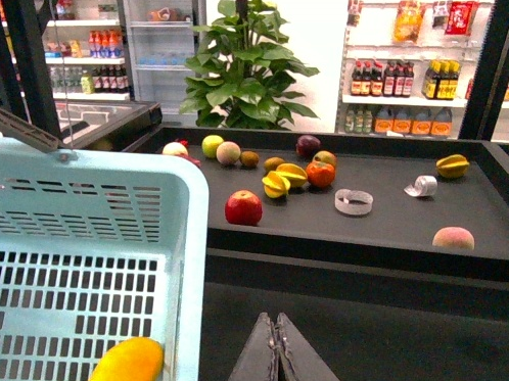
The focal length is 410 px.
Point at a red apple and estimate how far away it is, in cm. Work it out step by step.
Location: (243, 208)
Edges: (225, 207), (261, 207)
Apparent size = 261 - 225 = 36 px
Actual size ≈ 8.8 cm
Depth = focal length * actual size / apparent size = 410 * 8.8 / 36 = 100.2 cm
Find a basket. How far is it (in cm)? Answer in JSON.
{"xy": [61, 259], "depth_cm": 52.3}
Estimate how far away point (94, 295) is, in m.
0.520
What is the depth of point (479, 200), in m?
1.106
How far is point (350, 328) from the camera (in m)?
0.701
